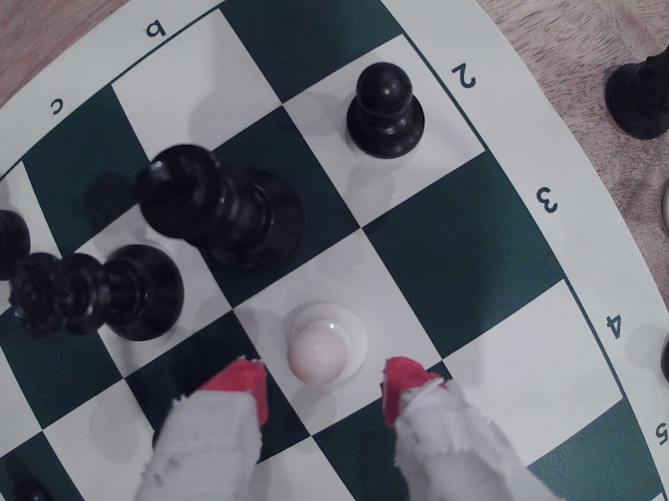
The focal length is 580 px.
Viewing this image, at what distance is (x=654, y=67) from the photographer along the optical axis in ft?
0.364

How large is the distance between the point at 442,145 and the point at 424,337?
0.047 m

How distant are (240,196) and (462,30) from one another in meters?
0.077

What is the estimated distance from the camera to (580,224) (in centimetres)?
13.2

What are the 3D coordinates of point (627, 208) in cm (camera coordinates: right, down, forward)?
(7.6, -1.2, 13.2)

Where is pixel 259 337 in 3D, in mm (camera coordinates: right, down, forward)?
(-18, 21, 138)

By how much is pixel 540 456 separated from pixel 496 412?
0.060ft

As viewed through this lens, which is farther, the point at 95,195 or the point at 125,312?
the point at 95,195

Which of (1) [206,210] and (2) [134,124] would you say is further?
(2) [134,124]

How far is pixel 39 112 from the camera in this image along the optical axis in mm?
148

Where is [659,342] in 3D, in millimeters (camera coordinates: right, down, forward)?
(87, 24, 128)

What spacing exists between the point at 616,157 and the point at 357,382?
89 millimetres

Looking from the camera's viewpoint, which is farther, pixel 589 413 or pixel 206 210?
pixel 589 413

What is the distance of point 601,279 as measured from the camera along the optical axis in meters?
0.131

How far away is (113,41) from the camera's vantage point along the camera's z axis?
0.481 feet

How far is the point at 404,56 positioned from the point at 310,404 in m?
0.091

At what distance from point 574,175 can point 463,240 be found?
3.4 centimetres

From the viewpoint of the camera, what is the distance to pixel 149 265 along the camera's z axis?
133mm

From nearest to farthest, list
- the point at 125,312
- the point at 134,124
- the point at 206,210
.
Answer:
1. the point at 206,210
2. the point at 125,312
3. the point at 134,124

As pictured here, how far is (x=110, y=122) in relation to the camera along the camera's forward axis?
0.476 ft

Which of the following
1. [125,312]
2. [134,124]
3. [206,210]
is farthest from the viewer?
[134,124]

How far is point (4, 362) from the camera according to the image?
146 millimetres

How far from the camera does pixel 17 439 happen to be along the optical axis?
0.144 m
